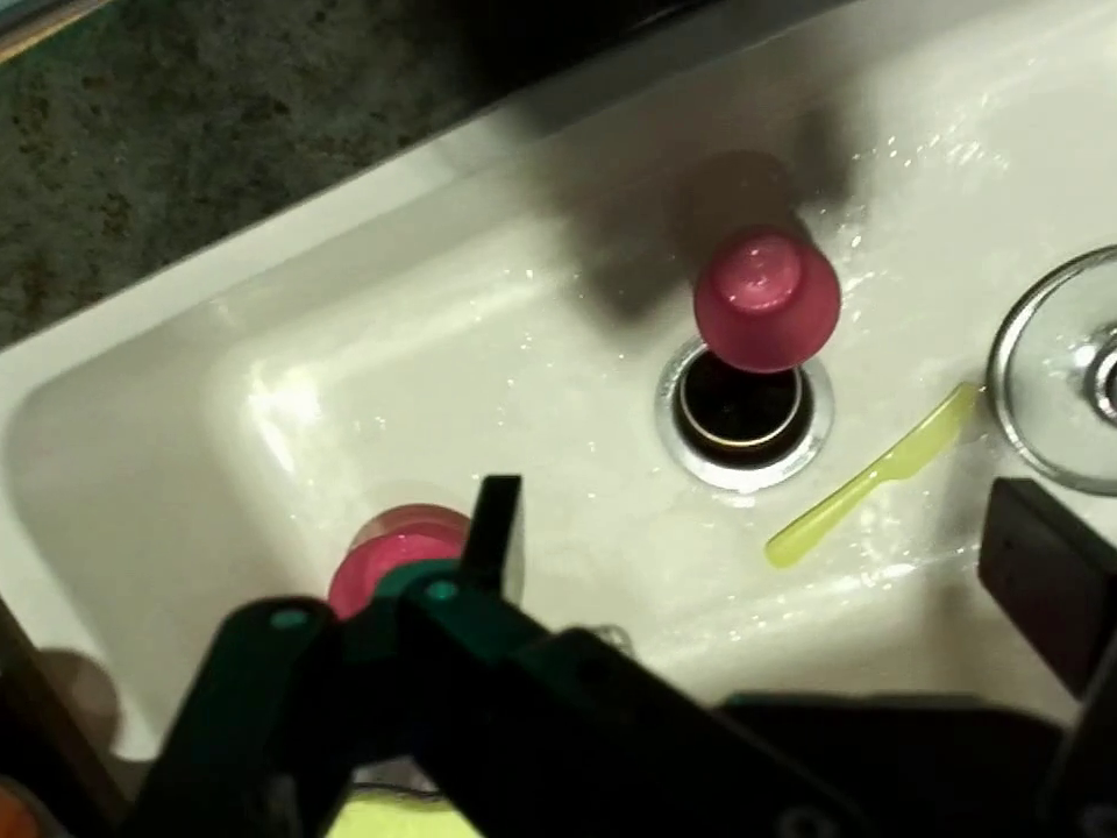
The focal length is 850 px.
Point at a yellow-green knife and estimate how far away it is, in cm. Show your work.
Pixel: (872, 476)
Opposite edges: (772, 565), (980, 394)
Size in the image = √((980 − 772)² + (565 − 394)²) = 269 px
True size ≈ 16.9 cm
Depth = focal length × true size ÷ size in the image = 850 × 16.9 ÷ 269 = 53.4 cm
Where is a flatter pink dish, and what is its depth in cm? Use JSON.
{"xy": [395, 558], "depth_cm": 58.3}
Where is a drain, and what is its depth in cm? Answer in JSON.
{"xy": [744, 419], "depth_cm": 55.1}
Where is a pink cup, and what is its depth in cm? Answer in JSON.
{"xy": [765, 300], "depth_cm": 43.2}
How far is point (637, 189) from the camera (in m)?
0.513
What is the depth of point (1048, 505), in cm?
14.4
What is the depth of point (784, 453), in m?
0.552
